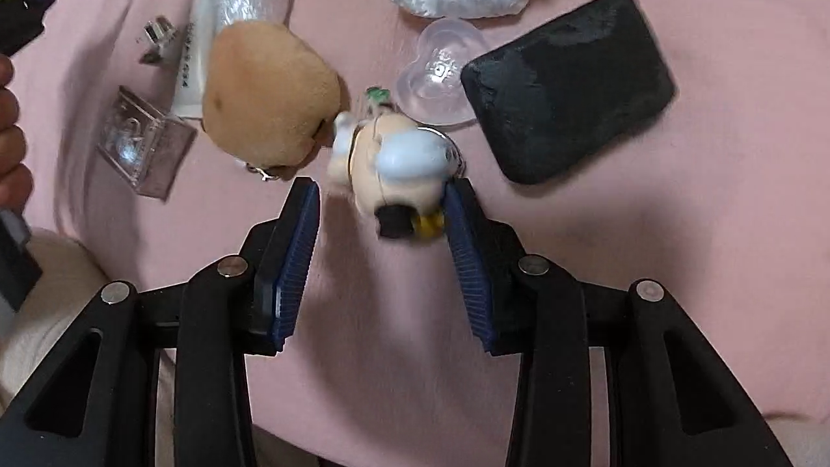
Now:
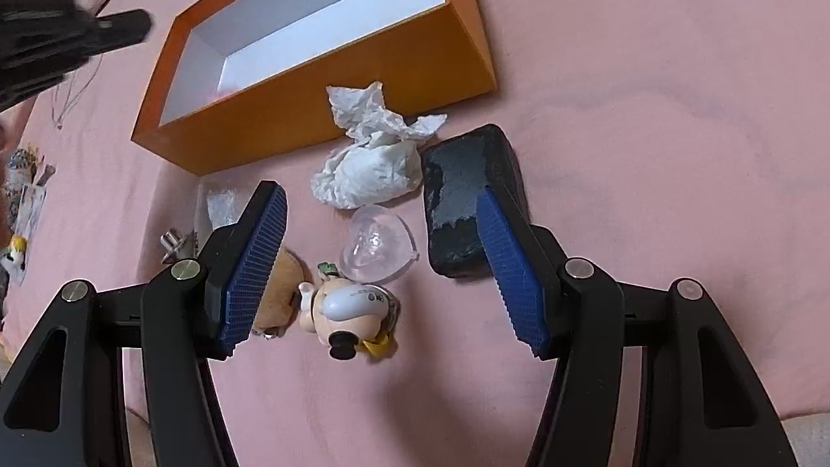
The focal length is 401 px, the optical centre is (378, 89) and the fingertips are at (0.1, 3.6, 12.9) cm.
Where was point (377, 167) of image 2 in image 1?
out of view
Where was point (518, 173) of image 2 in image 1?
[648, 37]
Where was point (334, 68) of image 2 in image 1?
out of view
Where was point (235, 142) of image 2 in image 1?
out of view
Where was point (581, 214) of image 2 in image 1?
[706, 109]
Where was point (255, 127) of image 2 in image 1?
out of view
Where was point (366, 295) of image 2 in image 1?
[443, 152]
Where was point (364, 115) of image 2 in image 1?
out of view
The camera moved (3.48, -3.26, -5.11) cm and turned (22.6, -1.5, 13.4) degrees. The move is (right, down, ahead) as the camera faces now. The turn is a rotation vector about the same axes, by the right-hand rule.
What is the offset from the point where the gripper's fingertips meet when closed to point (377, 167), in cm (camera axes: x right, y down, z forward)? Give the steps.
In image 1: out of view, so can't triangulate
Depth ≈ 18.3 cm
Right of the camera = (x − centre x) × depth ÷ focal length = (377 − 378) × 18.3 ÷ 401 = 0.0 cm
Down from the camera = (y − centre y) × depth ÷ focal length = (167 − 89) × 18.3 ÷ 401 = 3.6 cm
From the fingertips = (right, down, depth) − fingertips = (0.0, 3.6, 18.3) − (0.1, 3.6, 12.9) = (-0.1, 0.0, 5.4) cm
If I closed now, would that point be between the fingertips? no
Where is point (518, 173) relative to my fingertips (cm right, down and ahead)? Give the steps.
In image 1: (648, 37)
Lens distortion: too large to triangulate
Depth ≈ 16.5 cm
Right of the camera ≈ 6.1 cm
Down from the camera ≈ 3.7 cm
From the fingertips = (right, down, depth) − fingertips = (6.1, 3.7, 16.5) − (0.1, 3.6, 12.9) = (6.0, 0.1, 3.6) cm
If I closed now, would that point be between the fingertips? no
